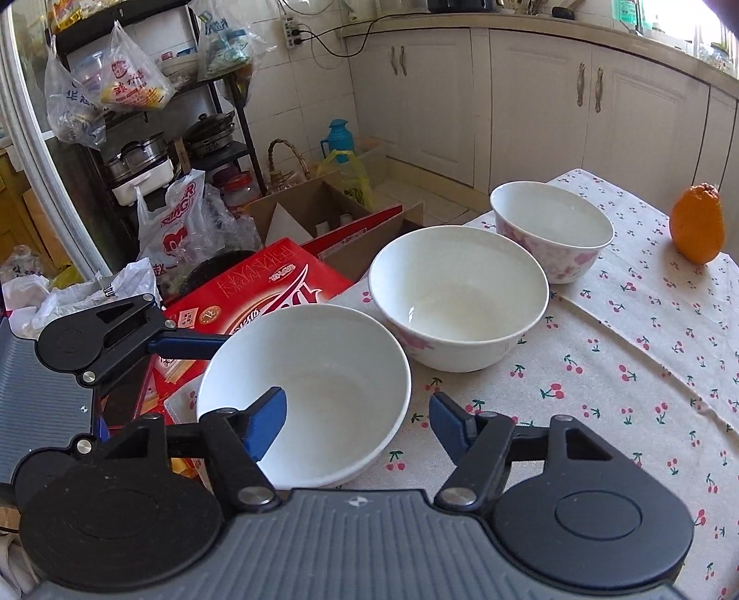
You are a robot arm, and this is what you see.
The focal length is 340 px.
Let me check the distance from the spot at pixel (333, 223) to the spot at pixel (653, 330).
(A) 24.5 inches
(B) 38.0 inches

B

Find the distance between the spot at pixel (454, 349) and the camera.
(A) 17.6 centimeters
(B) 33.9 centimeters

A

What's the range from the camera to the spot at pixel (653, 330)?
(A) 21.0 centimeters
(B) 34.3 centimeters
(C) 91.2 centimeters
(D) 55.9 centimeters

A

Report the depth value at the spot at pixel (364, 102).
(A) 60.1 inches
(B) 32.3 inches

A

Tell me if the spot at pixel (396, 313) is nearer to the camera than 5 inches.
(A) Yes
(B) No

B

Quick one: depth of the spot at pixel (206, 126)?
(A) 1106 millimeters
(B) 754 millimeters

A

